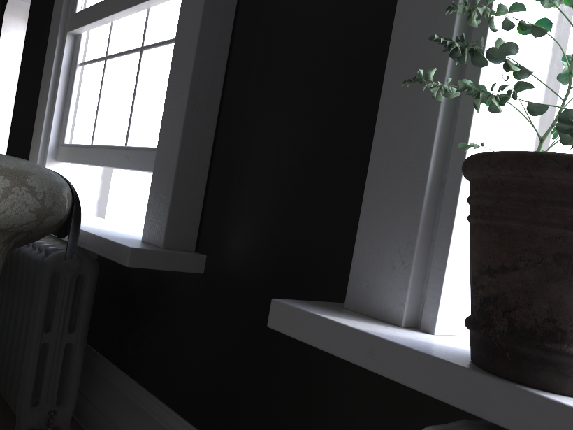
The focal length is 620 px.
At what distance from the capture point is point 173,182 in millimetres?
2178

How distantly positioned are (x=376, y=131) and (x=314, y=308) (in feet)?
1.42

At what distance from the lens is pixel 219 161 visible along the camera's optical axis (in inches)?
87.4

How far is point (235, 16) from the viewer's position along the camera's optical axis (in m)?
2.26

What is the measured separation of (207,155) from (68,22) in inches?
69.1

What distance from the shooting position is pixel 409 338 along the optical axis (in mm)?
1181

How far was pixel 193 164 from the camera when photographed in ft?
7.28

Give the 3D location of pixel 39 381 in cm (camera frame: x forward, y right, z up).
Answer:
(256, -104, -70)

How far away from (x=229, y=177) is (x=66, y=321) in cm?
97

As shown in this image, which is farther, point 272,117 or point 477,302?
point 272,117

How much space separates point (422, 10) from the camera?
138 cm

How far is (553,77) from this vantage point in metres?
1.60

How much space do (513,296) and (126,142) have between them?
7.14ft

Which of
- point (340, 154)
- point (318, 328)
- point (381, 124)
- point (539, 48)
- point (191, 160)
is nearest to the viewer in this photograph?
point (318, 328)

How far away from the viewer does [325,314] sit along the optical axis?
130 centimetres

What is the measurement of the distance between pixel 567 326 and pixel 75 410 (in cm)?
250

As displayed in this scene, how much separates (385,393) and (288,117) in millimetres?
891

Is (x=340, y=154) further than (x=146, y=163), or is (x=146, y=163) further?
(x=146, y=163)

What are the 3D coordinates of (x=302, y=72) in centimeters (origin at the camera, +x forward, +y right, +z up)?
(191, 5, 44)

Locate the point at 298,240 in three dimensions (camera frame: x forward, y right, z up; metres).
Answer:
(1.82, 0.03, -0.07)

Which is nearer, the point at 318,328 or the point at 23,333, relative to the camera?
the point at 318,328

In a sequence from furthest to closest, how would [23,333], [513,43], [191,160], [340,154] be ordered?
[23,333] → [191,160] → [340,154] → [513,43]

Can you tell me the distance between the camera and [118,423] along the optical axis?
8.28 ft
